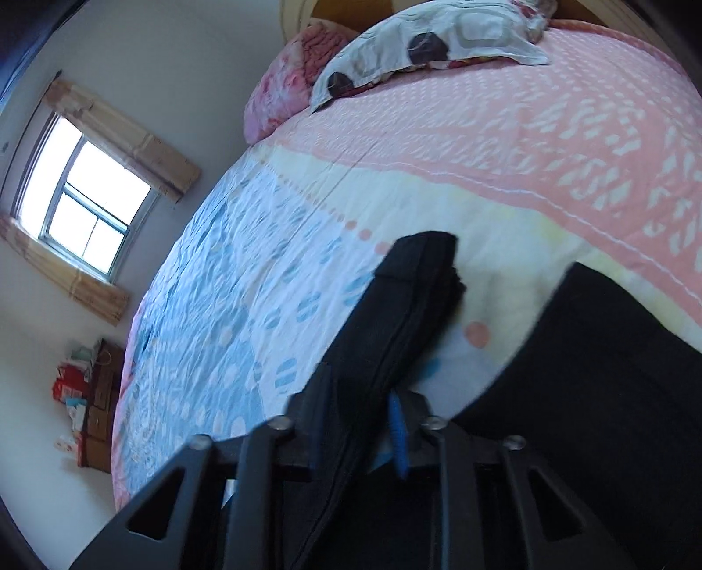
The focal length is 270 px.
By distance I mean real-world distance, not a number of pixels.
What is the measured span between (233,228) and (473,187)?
486 millimetres

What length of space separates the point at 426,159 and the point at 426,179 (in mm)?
30

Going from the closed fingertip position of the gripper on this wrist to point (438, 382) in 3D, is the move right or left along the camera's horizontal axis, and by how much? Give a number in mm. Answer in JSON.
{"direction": "right", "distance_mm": 37}

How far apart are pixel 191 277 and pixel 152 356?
0.847 feet

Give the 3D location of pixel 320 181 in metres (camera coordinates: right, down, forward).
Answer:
(-0.047, -0.169, 0.350)

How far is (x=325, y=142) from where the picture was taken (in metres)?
0.42

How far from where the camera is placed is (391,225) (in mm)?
191

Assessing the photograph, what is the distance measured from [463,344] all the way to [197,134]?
2.31 m

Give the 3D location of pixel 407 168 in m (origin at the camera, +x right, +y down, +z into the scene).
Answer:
(0.047, -0.118, 0.215)

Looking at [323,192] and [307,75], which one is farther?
[307,75]

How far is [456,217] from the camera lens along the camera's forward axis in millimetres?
149

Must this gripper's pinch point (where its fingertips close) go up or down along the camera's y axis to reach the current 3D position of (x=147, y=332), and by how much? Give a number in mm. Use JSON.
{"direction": "down", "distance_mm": 70}

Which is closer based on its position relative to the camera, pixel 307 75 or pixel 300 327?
pixel 300 327

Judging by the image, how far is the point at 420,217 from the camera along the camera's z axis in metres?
0.17

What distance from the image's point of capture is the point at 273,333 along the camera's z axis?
0.24 m

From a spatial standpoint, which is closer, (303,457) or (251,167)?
(303,457)

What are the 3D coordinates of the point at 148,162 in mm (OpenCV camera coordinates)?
(-1500, -1025, 1339)

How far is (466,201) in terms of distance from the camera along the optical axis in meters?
0.15

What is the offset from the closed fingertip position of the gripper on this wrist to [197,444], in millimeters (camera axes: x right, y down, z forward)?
(-46, 4, -69)

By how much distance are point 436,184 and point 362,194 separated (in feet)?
0.30

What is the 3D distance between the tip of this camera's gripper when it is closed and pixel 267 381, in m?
0.12

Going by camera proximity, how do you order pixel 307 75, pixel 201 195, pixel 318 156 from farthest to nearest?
pixel 201 195
pixel 307 75
pixel 318 156

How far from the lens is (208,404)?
0.929 ft

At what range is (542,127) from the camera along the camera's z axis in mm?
124

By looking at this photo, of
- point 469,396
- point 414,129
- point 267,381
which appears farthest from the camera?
point 414,129

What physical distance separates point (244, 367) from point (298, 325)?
92 mm

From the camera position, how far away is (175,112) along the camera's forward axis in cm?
133.3
